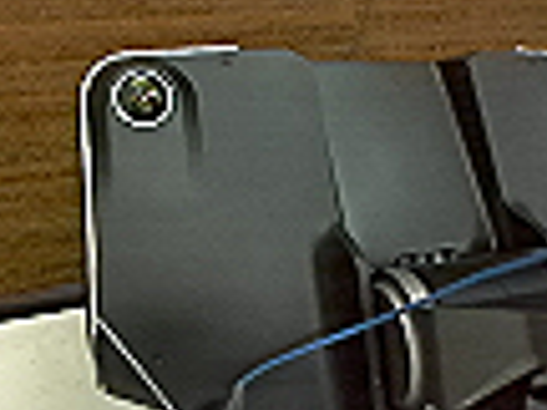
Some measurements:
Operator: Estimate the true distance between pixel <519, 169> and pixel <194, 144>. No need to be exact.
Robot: approx. 35 cm
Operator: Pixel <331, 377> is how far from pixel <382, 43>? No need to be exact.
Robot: approx. 41 cm
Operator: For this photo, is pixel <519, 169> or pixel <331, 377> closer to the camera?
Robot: pixel <331, 377>
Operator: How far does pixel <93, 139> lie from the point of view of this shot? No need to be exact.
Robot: approx. 42 cm
